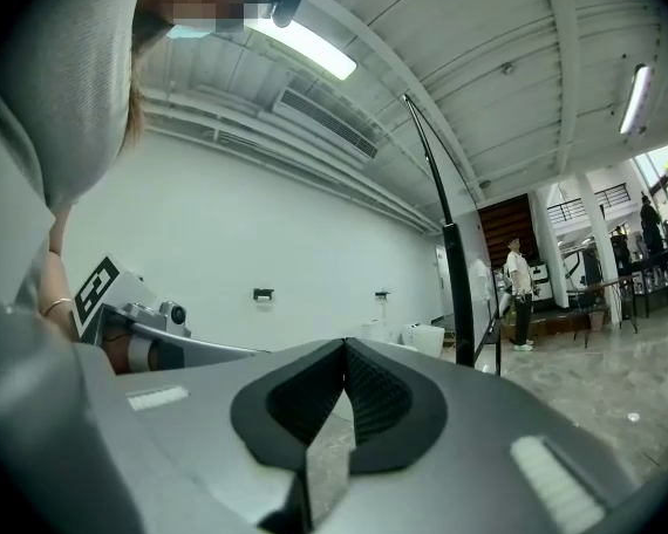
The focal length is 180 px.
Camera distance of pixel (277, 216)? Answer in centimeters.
179.4 centimeters

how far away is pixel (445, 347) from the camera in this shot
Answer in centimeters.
262.9 centimeters

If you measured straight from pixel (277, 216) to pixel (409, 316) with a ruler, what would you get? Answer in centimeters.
263.7 centimeters

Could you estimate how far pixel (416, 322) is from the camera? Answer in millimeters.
3026 millimeters

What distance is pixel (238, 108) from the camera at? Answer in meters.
1.177 meters

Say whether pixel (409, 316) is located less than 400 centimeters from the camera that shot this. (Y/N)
Y

